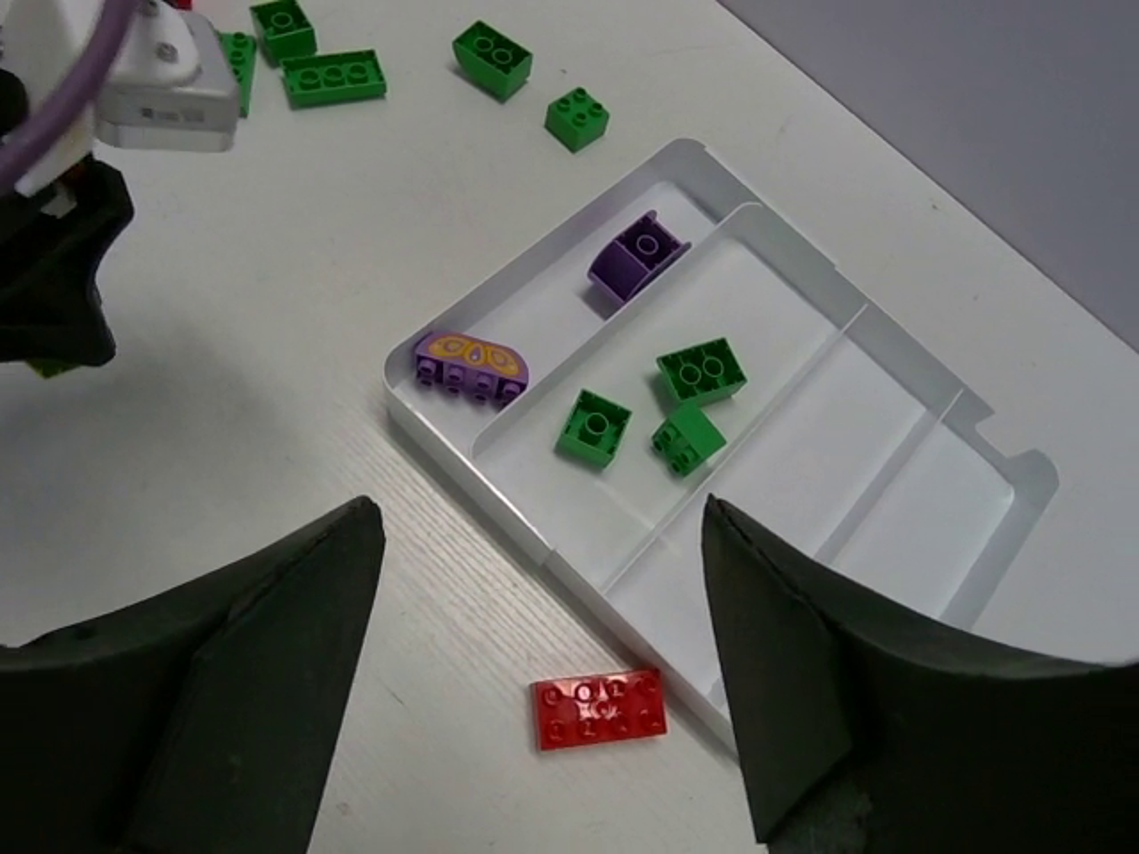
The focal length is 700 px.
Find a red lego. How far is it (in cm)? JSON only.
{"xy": [614, 707], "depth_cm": 34.4}
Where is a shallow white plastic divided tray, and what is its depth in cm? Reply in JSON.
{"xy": [856, 454], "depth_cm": 44.1}
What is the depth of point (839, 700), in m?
0.08
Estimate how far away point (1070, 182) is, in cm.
48.2
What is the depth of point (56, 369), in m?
0.32
